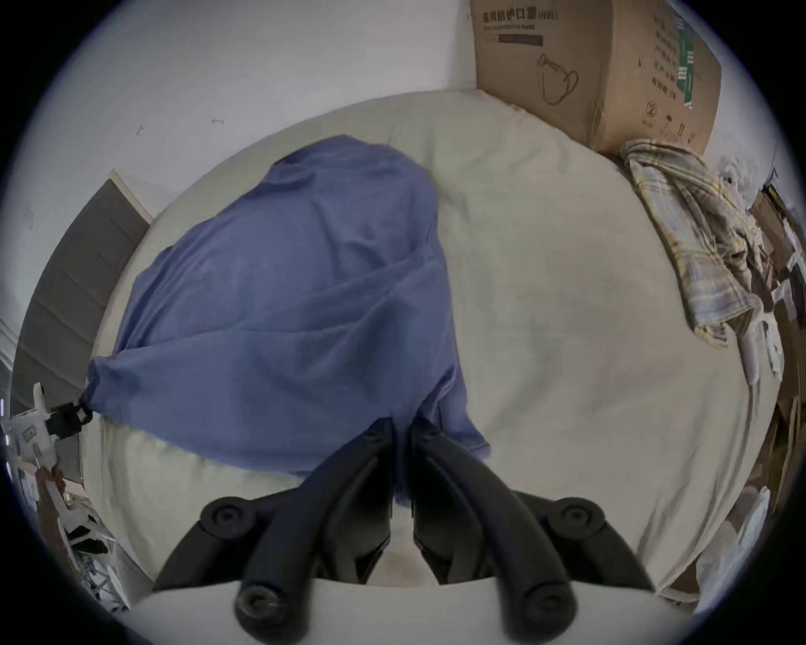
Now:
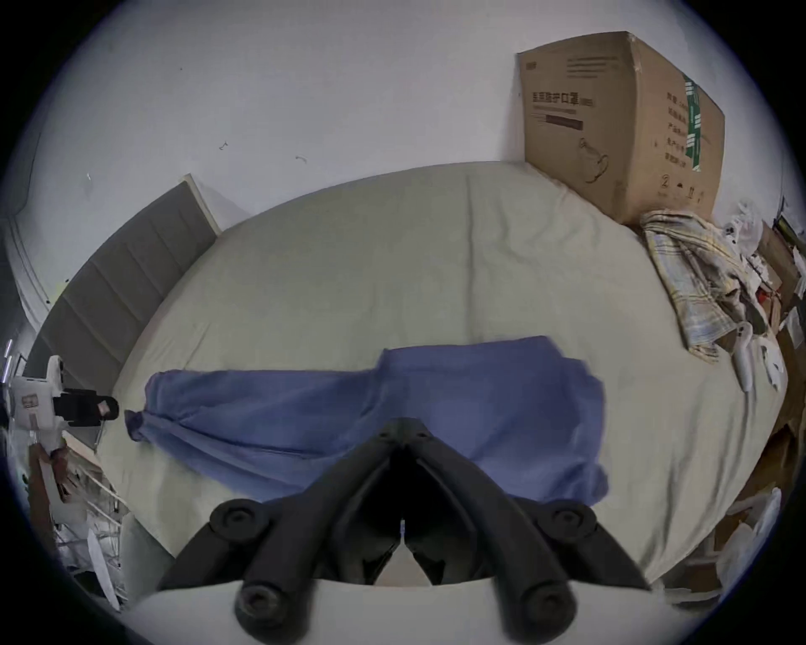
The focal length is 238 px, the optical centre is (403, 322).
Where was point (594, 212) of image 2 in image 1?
[561, 137]
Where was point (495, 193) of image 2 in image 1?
[430, 119]
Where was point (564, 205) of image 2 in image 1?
[522, 129]
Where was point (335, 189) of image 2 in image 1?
[256, 145]
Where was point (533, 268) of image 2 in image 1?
[466, 208]
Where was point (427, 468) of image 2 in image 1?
on the gripper
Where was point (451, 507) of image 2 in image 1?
on the gripper
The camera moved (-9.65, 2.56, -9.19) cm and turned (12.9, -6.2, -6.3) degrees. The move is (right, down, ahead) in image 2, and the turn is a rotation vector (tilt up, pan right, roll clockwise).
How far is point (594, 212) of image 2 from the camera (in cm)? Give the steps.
Match in image 1: (561, 137)
Lens distortion: too large to triangulate
Depth by eye ≈ 41.2 cm
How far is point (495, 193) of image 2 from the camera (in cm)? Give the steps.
Match in image 1: (430, 119)
Lens distortion: too large to triangulate
Depth by eye ≈ 51.7 cm
